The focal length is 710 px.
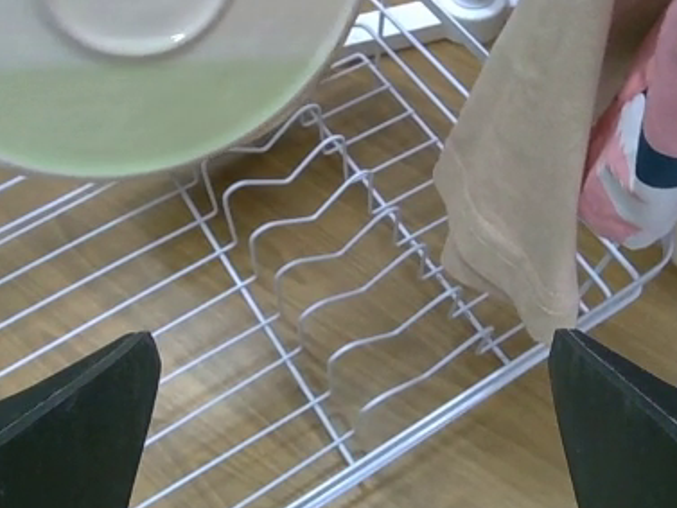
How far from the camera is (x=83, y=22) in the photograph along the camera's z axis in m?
0.258

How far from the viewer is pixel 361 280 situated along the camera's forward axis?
1.546 feet

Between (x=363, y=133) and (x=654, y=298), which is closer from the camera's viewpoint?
(x=654, y=298)

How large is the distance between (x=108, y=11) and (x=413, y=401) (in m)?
0.278

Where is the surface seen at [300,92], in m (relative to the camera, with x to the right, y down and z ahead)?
(-0.017, -0.074, 0.324)

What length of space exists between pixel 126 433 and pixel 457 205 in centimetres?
17.9

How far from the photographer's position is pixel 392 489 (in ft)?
1.330

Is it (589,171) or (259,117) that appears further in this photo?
(259,117)

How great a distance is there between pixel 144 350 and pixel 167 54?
0.169 meters

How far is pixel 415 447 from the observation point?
16.37 inches

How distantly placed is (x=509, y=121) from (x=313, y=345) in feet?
0.825

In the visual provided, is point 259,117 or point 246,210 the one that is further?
point 246,210

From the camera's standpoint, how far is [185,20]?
0.901 feet

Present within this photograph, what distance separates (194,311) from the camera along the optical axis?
46.8 cm

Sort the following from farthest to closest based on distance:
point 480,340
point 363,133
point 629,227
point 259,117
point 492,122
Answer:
point 363,133 > point 480,340 > point 259,117 > point 492,122 > point 629,227

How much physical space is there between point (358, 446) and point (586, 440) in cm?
30.7

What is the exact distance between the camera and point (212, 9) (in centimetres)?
27.7

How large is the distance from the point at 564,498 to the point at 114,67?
0.324 meters

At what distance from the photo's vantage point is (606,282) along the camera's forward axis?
45.7 cm

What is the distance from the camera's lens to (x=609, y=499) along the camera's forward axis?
109 mm

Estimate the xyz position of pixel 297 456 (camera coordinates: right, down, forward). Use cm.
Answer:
(-2.4, 11.9, 41.6)

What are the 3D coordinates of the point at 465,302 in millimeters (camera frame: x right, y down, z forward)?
(83, 31, 455)

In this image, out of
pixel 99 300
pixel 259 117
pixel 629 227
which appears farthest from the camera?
pixel 99 300
